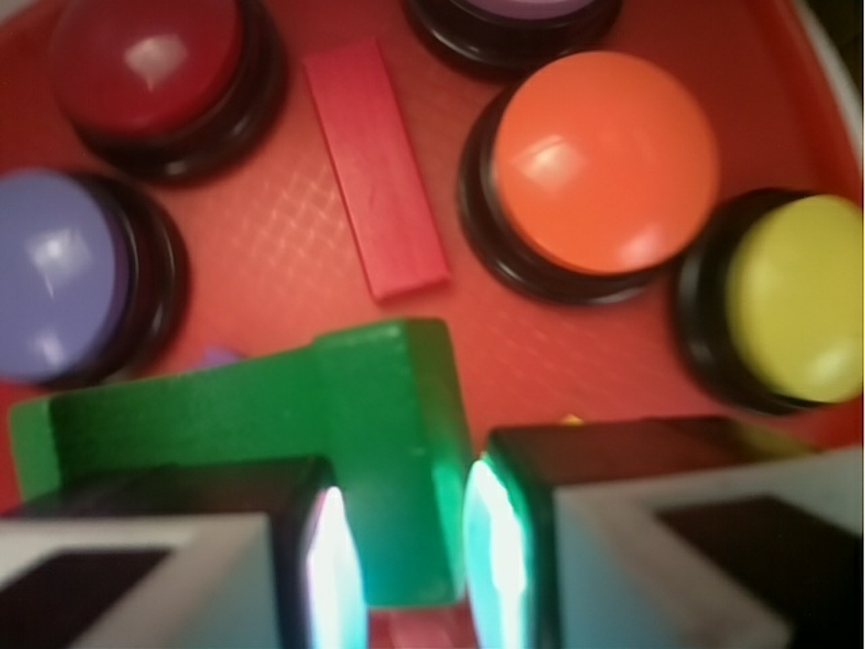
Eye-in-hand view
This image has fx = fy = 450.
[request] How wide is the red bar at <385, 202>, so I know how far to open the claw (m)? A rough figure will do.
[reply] The red bar at <385, 202>: about 0.03 metres.
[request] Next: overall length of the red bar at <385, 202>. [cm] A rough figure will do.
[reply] My estimate is 9 centimetres.
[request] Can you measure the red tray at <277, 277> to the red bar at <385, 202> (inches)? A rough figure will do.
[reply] Just about 2 inches.
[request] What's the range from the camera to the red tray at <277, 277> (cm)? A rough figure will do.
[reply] 17 centimetres, roughly.
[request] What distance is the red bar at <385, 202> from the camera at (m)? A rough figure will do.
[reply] I'd say 0.16 metres.
